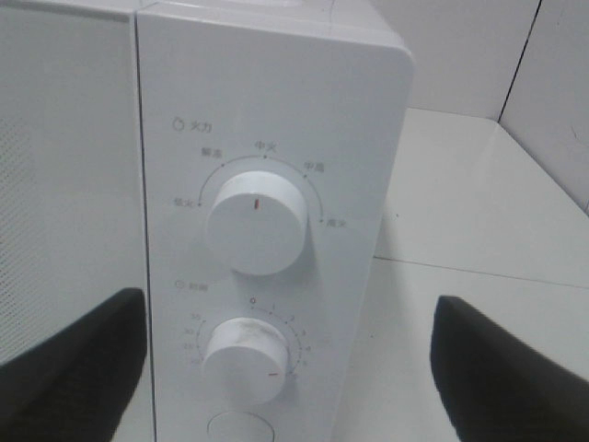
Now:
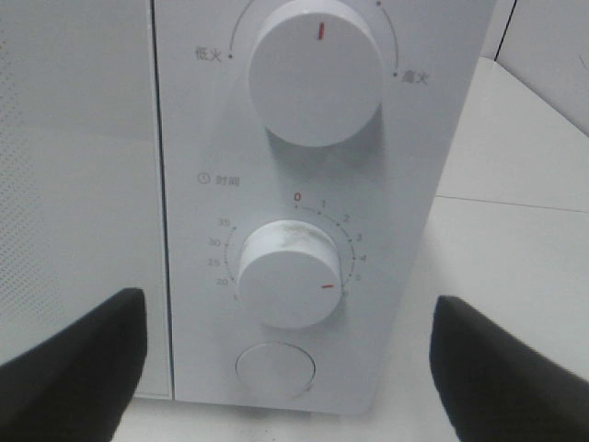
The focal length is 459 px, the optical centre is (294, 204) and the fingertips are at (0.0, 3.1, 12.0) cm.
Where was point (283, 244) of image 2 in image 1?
[237, 340]
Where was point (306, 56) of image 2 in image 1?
[246, 218]
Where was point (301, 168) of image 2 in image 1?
[255, 280]
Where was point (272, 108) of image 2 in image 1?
[225, 248]
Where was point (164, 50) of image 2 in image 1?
[151, 198]
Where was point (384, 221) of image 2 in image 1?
[322, 321]
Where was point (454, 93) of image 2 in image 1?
[367, 232]
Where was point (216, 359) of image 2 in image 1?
[191, 421]
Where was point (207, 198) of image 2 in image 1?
[182, 298]
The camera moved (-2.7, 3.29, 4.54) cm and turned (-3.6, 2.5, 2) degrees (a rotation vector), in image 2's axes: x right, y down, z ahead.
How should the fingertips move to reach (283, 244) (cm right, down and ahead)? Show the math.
Same point in image 1: (237, 340)
Lens distortion: small
Without the rotation = (237, 340) rotated by (3.6, -2.5, -2) degrees = (222, 312)
Shift in y = 312 - 244 = 68 px
Pixels from centre = 312 - 204 = 108 px
Depth = (focal length × move down - pixels from centre × move ahead) / shift = (459 × 3.29 - 108 × 4.54) / 68 = (1510.11 - 490.32) / 68 = 1019.79 / 68 = 15.0 cm
Right of the camera = (x - centre x) × depth / focal length = (283 - 294) × 15.0 / 459 = -0.4 cm
Down from the camera = (y - centre y) × depth / focal length = (244 - 204) × 15.0 / 459 = 1.3 cm
Offset = (right, down, depth) - fingertips = (-0.4, 1.3, 15.0) - (0.0, 3.1, 12.0) = (-0.4, -1.8, 3.0) cm
Between the fingers? no
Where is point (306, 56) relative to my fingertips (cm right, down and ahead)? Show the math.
Same point in image 1: (246, 218)
Lens distortion: small
Without the rotation = (246, 218) rotated by (3.6, -2.5, -2) degrees = (226, 191)
Shift in y = 191 - 56 = 135 px
Pixels from centre = 191 - 204 = -13 px
Depth = (focal length × move down - pixels from centre × move ahead) / shift = (459 × 3.29 - (-13) × 4.54) / 135 = (1510.11 - (-59.02)) / 135 = 1569.13 / 135 = 11.6 cm
Right of the camera = (x - centre x) × depth / focal length = (306 - 294) × 11.6 / 459 = 0.3 cm
Down from the camera = (y - centre y) × depth / focal length = (56 - 204) × 11.6 / 459 = -3.7 cm
Offset = (right, down, depth) - fingertips = (0.3, -3.7, 11.6) - (0.0, 3.1, 12.0) = (0.3, -6.8, -0.4) cm
Between the fingers? no
